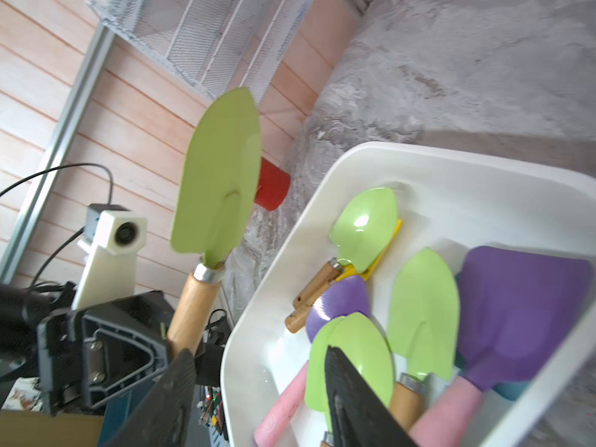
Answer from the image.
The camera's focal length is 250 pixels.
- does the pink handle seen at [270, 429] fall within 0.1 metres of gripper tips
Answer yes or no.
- No.
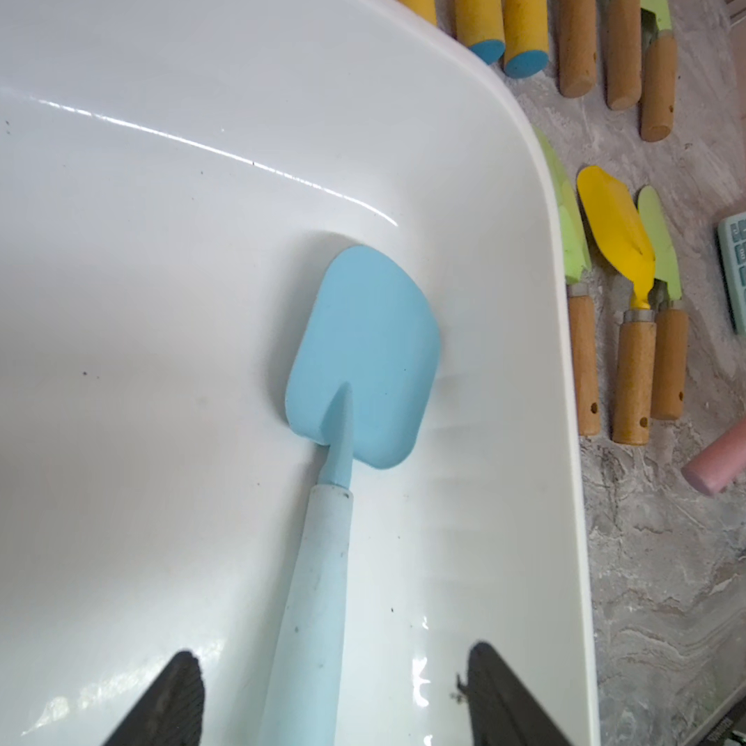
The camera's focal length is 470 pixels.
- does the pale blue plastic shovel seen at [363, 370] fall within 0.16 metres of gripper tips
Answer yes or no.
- Yes.
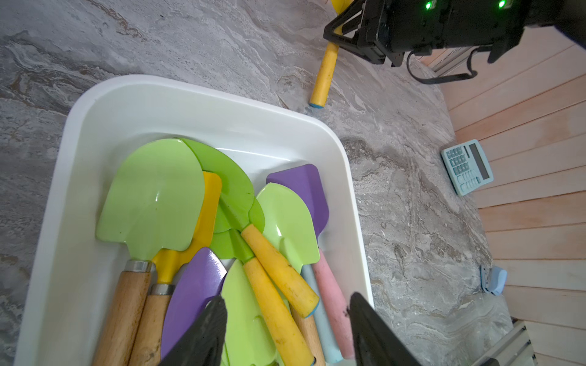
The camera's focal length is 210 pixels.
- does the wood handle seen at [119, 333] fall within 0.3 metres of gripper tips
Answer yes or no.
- Yes.
